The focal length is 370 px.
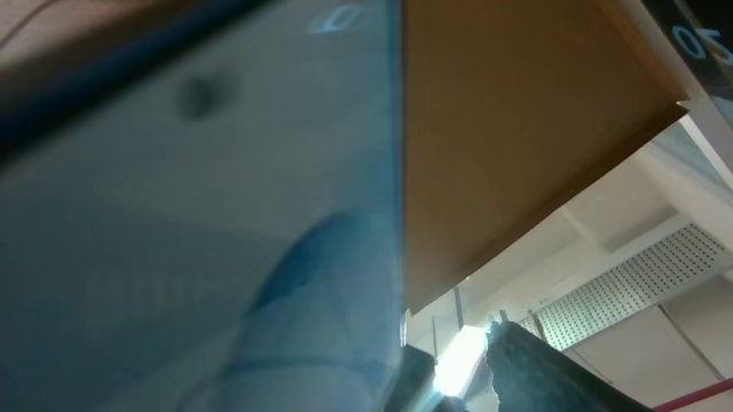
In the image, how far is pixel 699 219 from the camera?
151.2cm

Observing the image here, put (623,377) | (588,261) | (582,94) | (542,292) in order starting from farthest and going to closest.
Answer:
1. (542,292)
2. (588,261)
3. (623,377)
4. (582,94)

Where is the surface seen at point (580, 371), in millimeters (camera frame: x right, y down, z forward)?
(42, 33, 73)

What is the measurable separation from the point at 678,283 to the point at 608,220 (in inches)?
16.68

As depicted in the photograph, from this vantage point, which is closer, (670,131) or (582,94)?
(582,94)

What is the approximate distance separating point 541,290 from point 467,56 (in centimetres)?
193.8

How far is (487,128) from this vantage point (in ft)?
2.761

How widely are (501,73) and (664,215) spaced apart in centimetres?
162.3

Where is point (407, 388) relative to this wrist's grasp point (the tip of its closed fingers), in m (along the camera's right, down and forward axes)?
(0.025, 0.075, 0.126)

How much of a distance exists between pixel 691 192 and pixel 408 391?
5.144ft

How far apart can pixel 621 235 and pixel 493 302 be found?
3.244 ft

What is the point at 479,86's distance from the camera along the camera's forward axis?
0.804 metres

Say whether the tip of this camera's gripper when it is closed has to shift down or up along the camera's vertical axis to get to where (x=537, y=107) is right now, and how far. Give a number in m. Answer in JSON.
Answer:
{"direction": "up", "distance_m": 0.251}

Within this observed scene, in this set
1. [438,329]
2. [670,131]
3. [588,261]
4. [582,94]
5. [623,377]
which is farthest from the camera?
[438,329]

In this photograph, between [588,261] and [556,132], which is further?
[588,261]

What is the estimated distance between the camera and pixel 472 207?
93.3 cm

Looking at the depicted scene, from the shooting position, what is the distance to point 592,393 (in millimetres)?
68

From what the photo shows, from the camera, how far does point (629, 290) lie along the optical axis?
1.799 metres

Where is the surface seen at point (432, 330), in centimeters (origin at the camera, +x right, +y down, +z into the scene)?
(55.0, 104.4, 313.8)

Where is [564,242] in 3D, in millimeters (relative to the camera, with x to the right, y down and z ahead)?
(1244, 224, 2340)

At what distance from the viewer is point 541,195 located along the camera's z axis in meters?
0.900

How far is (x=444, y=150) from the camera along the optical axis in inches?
34.38

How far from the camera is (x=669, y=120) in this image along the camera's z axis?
0.797 metres

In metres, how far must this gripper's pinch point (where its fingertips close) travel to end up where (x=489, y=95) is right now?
0.812

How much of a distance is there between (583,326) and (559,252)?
0.570 metres

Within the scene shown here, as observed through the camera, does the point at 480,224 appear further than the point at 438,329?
No
